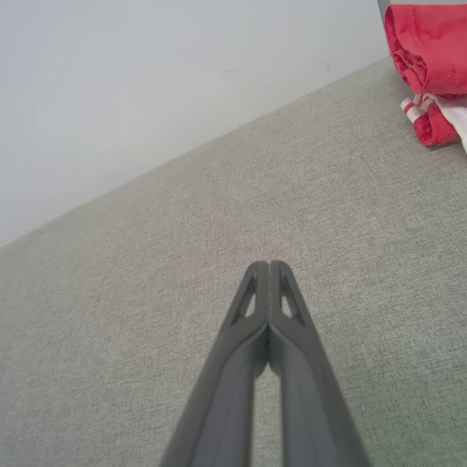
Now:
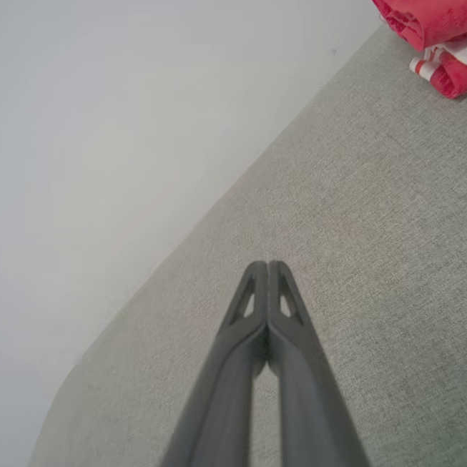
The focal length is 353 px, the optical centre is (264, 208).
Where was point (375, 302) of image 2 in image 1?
[307, 297]
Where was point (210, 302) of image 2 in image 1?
[137, 255]
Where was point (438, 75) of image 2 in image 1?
[422, 121]
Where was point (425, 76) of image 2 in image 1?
[411, 117]
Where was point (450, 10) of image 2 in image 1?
[453, 70]
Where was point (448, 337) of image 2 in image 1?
[364, 342]
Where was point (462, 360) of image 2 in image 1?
[371, 364]
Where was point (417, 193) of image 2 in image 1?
[372, 215]
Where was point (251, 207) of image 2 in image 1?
[207, 177]
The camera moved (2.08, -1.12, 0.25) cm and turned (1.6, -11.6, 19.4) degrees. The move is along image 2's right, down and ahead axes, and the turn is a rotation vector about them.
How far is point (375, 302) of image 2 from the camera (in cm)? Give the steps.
Same point in image 1: (307, 297)
Lens distortion: small
Corrected for the turn = (307, 297) rotated by (-1.6, 11.6, -19.4) degrees = (413, 280)
Parallax in x = 413 - 375 = 38 px
Pixels from centre = 413 - 264 = 149 px
Depth = (focal length * move right - pixels from centre * move ahead) / parallax = (353 * 2.08 - 149 * 0.25) / 38 = (734.24 - 37.25) / 38 = 696.99 / 38 = 18.3 cm
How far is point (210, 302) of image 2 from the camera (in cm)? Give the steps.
Same point in image 1: (137, 255)
Lens distortion: small
Corrected for the turn = (137, 255) rotated by (-1.6, 11.6, -19.4) degrees = (235, 289)
Parallax in x = 235 - 210 = 25 px
Pixels from centre = 235 - 264 = -29 px
Depth = (focal length * move right - pixels from centre * move ahead) / parallax = (353 * 2.08 - (-29) * 0.25) / 25 = (734.24 - (-7.25)) / 25 = 741.49 / 25 = 29.7 cm
